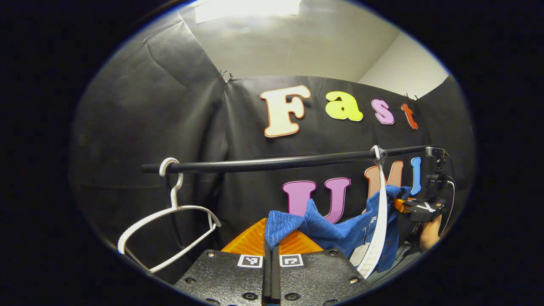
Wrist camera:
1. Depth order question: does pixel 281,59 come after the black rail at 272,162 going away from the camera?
yes
